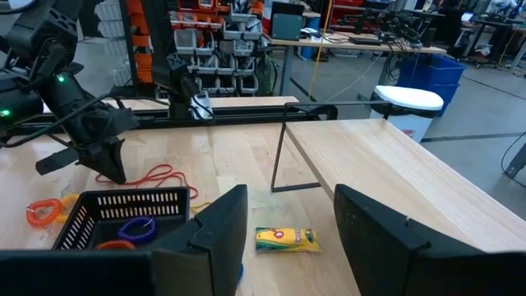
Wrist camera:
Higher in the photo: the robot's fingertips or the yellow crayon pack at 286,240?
the robot's fingertips
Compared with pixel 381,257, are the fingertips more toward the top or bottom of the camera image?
top
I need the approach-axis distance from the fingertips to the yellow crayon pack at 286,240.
approx. 9 in
